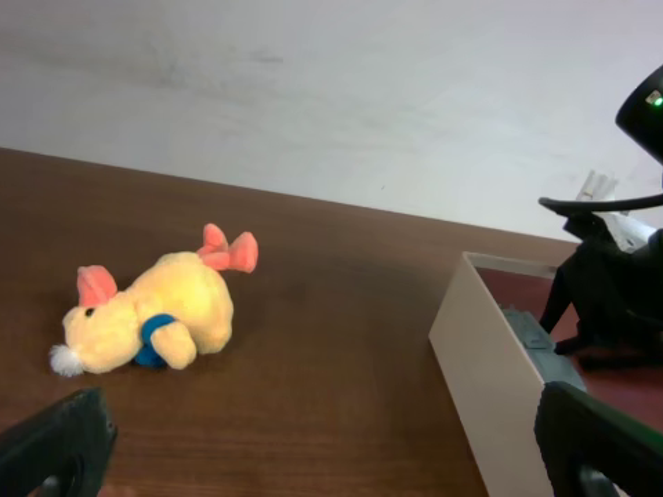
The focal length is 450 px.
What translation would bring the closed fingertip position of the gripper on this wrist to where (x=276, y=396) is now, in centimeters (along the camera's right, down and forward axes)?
(-3.7, 7.0, 21.9)

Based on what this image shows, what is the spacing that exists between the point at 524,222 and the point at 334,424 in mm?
491

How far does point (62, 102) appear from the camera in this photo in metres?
0.54

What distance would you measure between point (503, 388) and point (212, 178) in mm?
456

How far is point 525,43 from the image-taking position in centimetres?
54.6

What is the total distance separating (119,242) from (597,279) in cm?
40.7

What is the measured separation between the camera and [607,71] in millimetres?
568

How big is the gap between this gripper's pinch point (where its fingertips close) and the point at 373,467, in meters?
0.22

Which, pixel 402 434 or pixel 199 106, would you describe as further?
pixel 199 106

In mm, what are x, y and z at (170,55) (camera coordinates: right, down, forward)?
(-189, -227, 525)

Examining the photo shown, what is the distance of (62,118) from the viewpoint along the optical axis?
54.9 cm

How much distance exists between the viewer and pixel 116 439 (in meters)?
0.26

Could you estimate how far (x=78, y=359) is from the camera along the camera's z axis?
28.1cm

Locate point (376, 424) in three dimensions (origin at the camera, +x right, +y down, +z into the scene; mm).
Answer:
(31, 123, 312)

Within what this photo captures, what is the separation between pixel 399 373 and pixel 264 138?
1.172 feet

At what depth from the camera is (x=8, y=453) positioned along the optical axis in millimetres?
66

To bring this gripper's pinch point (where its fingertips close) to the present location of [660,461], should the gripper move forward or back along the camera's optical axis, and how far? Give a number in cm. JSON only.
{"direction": "back", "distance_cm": 3.2}

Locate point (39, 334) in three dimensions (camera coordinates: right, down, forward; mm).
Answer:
(-209, 62, 316)

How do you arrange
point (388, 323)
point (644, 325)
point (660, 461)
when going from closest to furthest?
point (660, 461), point (644, 325), point (388, 323)

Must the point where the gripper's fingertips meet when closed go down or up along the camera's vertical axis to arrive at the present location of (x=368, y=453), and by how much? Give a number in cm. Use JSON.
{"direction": "down", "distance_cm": 10.0}

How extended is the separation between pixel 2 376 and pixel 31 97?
397 mm

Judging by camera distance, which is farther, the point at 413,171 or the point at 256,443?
the point at 413,171

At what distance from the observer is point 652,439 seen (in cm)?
6.8

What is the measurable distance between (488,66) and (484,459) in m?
0.46

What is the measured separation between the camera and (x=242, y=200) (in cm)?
57.4

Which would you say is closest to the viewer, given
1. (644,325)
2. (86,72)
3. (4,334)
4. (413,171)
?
(644,325)
